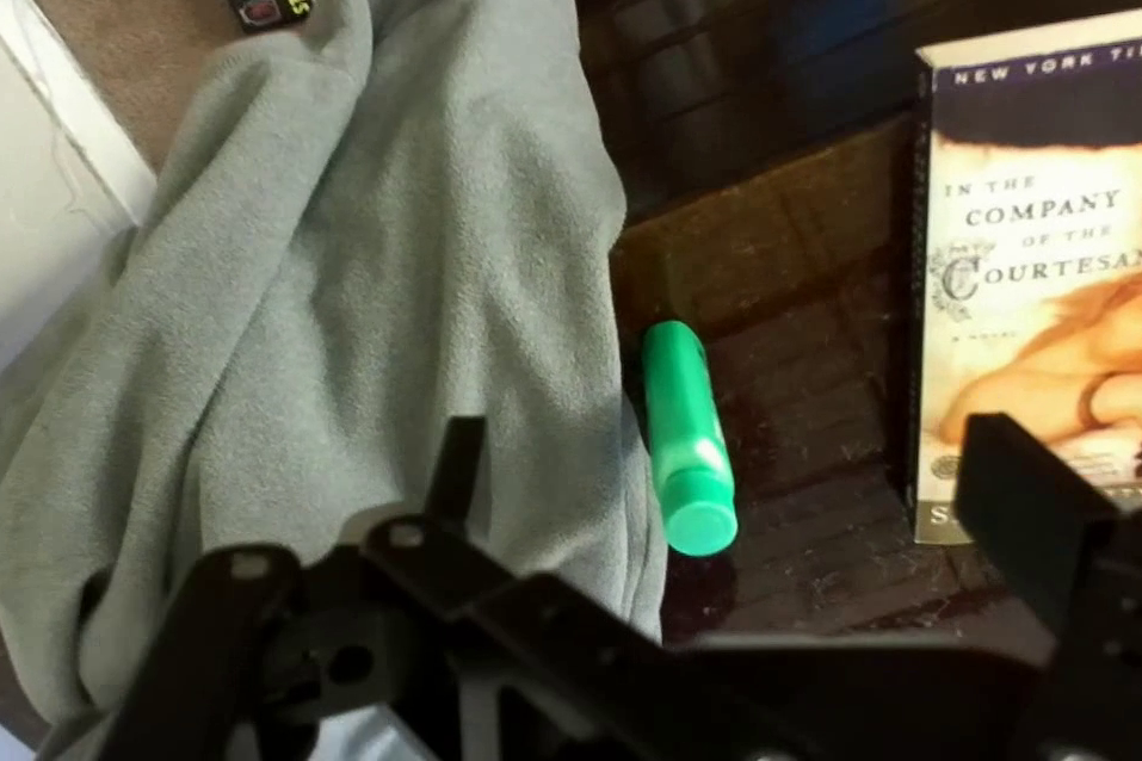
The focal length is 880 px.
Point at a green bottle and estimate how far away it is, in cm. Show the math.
Location: (684, 416)
Endpoints: (647, 447), (722, 431)
Size in pixels = √((722 - 647)² + (447 - 431)²) = 77 px
Actual size ≈ 2.5 cm
Distance = focal length · actual size / size in pixels = 880 · 2.5 / 77 = 28.6 cm
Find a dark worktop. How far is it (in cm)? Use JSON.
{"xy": [815, 391], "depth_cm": 35.5}
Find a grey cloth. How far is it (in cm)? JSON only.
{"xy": [369, 284], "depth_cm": 31.9}
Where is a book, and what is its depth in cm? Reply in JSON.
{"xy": [1082, 356], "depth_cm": 31.3}
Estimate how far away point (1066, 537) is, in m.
0.127
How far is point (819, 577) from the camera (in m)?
0.410
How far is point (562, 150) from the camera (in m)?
0.322
